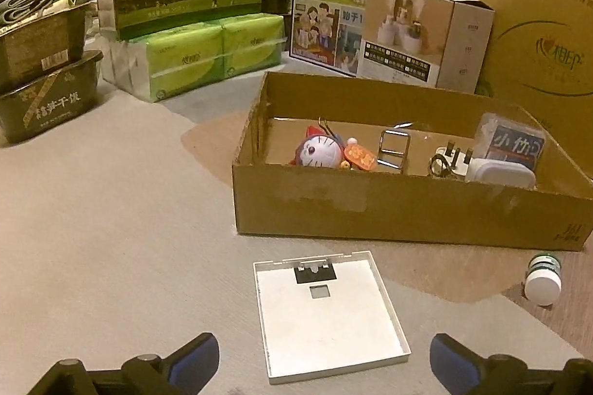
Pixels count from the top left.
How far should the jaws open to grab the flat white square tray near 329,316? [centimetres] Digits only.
8.6
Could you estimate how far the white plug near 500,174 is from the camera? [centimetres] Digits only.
26.8
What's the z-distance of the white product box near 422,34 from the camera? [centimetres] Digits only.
37.0
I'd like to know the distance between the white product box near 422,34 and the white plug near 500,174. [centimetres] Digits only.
22.3
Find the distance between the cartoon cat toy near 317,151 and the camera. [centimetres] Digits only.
29.5
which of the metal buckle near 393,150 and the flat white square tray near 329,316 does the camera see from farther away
metal buckle
